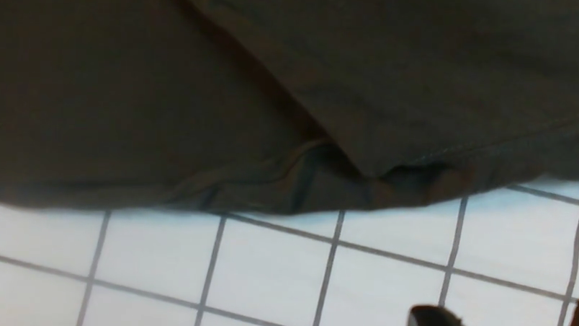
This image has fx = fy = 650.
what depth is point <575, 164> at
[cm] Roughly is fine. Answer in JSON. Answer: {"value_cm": 27}
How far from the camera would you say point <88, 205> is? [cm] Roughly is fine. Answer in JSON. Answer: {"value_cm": 28}
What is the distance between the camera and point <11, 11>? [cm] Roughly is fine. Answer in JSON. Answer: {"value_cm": 29}
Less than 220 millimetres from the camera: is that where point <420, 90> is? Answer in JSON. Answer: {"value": false}
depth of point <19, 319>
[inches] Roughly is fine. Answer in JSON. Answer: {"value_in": 11}
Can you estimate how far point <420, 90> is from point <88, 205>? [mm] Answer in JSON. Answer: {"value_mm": 150}
